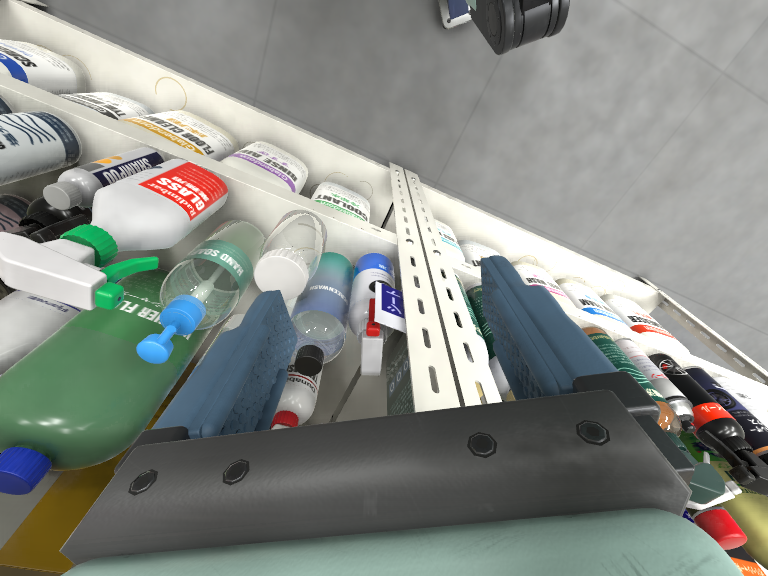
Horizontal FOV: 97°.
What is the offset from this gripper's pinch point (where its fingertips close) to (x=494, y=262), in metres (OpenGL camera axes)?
(0.044, 0.016, 0.018)

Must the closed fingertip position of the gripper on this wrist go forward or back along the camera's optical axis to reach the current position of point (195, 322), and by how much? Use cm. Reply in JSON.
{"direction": "forward", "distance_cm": 16.6}

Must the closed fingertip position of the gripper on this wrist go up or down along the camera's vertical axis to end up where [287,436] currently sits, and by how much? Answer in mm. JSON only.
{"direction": "down", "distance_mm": 23}

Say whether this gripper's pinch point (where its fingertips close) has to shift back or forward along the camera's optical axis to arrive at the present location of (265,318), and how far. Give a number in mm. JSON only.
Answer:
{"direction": "back", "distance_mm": 22}

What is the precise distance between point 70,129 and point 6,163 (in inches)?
3.62

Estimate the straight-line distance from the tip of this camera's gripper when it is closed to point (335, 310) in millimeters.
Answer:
220

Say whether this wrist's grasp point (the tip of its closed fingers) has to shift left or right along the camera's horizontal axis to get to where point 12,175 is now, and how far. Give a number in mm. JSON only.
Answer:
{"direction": "left", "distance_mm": 355}

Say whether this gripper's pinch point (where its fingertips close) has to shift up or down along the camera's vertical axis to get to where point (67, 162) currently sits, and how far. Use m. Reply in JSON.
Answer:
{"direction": "up", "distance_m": 0.148}

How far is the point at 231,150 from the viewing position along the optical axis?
75.0 cm

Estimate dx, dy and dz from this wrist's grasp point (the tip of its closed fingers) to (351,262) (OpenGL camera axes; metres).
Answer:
(-0.046, 0.042, -0.330)

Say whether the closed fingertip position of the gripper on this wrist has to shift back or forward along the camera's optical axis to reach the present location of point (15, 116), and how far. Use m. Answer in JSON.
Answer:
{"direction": "forward", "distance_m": 0.188}

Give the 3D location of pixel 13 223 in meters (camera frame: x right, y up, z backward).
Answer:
(-0.439, 0.076, -0.405)

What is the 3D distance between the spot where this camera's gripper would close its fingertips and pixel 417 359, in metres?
0.140

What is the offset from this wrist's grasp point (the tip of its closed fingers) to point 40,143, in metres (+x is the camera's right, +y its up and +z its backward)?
(-0.348, 0.153, -0.194)

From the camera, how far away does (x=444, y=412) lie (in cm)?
6.4

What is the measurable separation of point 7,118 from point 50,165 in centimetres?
4.8

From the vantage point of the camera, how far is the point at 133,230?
288 mm

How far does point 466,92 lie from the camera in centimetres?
82.7

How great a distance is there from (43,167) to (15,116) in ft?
0.162

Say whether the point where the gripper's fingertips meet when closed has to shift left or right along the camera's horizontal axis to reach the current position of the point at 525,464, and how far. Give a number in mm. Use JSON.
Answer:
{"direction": "right", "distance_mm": 22}
